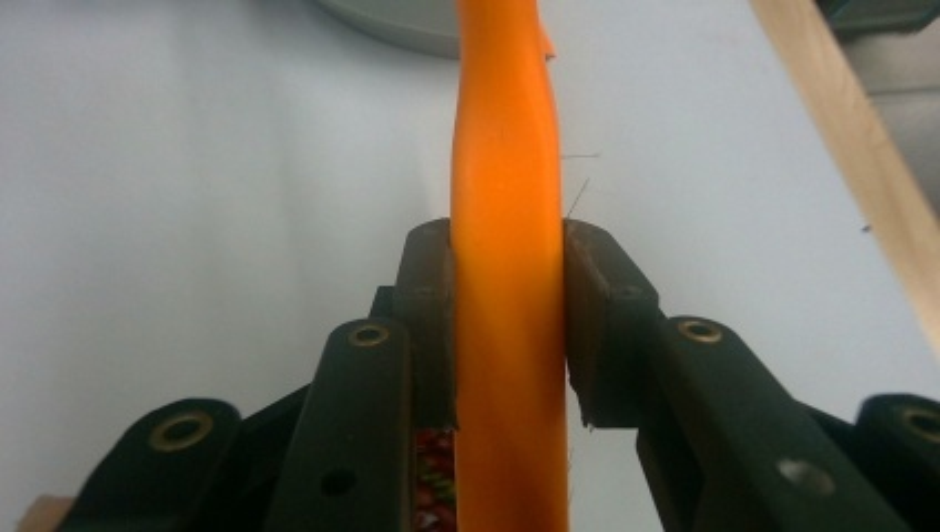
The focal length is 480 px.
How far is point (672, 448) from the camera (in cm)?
6.8
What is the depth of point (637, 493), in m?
0.211
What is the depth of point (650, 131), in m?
0.280
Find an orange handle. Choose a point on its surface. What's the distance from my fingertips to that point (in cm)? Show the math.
Where the fingertips would meet: at (507, 293), depth ~ 11.2 cm
Orange handle: at (506, 182), depth ~ 8.2 cm
Forward = object depth - fingertip depth = 8.2 - 11.2 = -3.0 cm
Right of the fingertips ~ -0.3 cm
Down from the fingertips ~ -2.1 cm
Total distance = sqrt(forward**2 + right**2 + down**2) = sqrt((-3.0)**2 + (-0.3)**2 + (-2.1)**2) = 3.7 cm
